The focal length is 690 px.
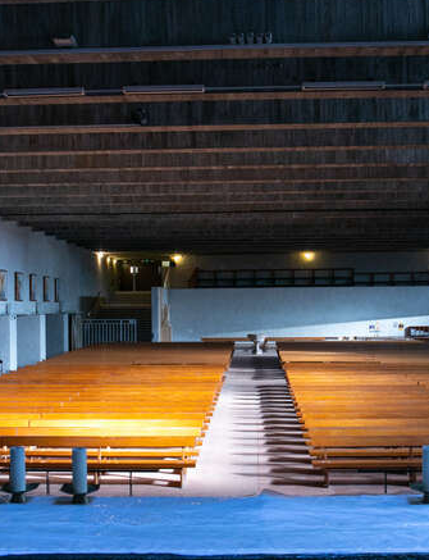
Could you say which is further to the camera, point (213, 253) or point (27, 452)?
point (213, 253)

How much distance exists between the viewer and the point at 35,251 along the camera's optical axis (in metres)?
20.5

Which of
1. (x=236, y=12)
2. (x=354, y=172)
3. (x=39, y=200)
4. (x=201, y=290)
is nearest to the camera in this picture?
(x=236, y=12)

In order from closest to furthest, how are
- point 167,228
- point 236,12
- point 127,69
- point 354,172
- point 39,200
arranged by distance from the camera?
point 236,12 → point 127,69 → point 354,172 → point 39,200 → point 167,228

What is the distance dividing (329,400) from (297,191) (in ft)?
16.7

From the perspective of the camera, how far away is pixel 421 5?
644cm

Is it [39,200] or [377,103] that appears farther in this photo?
[39,200]

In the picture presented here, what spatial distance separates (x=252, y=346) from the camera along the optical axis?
80.5 ft

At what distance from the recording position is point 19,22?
6648mm

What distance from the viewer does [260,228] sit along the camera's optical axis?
20.8 metres

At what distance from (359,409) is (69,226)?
12260 millimetres

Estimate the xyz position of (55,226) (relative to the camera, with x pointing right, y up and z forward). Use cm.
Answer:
(-441, 149, 1920)

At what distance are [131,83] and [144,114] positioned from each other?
37.3 inches

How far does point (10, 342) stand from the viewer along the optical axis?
18355 millimetres

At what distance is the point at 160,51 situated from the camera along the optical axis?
649cm

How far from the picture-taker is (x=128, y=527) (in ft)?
5.30

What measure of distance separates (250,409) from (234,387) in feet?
9.01

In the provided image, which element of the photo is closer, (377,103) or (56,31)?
(56,31)

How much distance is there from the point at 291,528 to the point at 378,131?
928 cm

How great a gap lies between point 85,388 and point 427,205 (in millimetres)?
9677

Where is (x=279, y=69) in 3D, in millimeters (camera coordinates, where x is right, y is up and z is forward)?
(716, 2304, 7646)

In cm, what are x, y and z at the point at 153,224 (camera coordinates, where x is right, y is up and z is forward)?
(-174, 155, 1954)

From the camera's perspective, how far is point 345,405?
9290 mm
